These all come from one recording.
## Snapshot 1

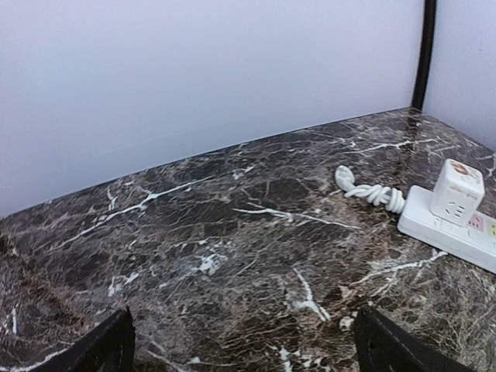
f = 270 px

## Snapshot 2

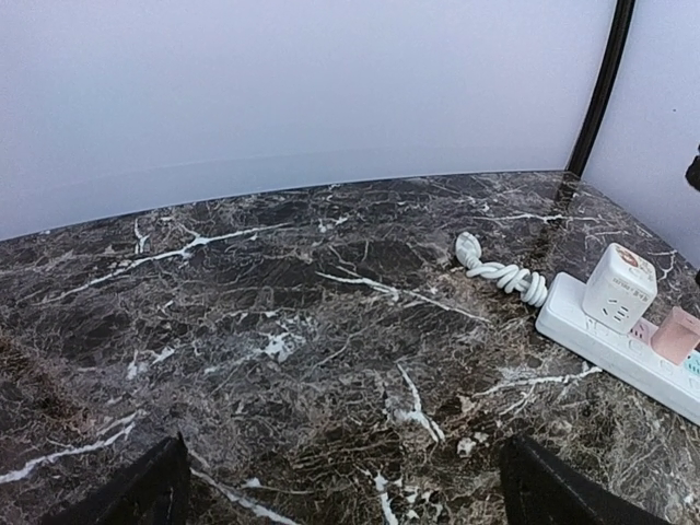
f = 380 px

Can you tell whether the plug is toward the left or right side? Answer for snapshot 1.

right

